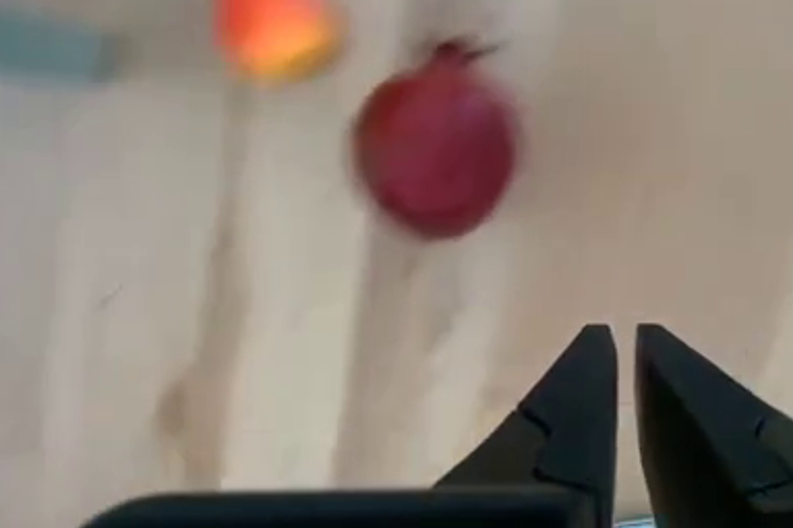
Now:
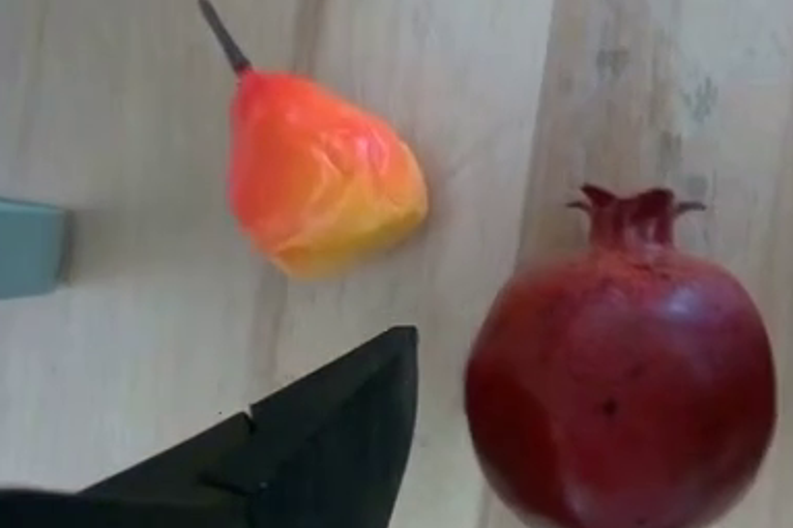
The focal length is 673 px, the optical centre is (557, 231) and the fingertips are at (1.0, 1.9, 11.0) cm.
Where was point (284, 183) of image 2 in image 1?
[249, 22]
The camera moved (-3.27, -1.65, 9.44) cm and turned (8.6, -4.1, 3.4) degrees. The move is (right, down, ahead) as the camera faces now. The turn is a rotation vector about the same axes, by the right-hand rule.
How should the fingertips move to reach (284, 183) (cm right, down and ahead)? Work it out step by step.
Match in image 1: (249, 22)
Lens distortion: small
Corrected for the turn = (249, 22) rotated by (-8.6, 4.1, -3.4) degrees = (306, 149)
Disparity in y = 149 - 183 = -34 px
Pixels from centre = 149 - 231 = -82 px
Depth = (focal length · move down - pixels from centre · move ahead) / disparity = (673 · (-1.65) - (-82) · 9.44) / (-34) = (-1110.45 - (-774.08)) / (-34) = -336.37 / (-34) = 9.9 cm
Right of the camera = (x - centre x) · depth / focal length = (284 - 557) · 9.9 / 673 = -4.0 cm
Down from the camera = (y - centre y) · depth / focal length = (183 - 231) · 9.9 / 673 = -0.7 cm
Offset = (right, down, depth) - fingertips = (-4.0, -0.7, 9.9) - (1.0, 1.9, 11.0) = (-5.0, -2.6, -1.1) cm
Between the fingers? no
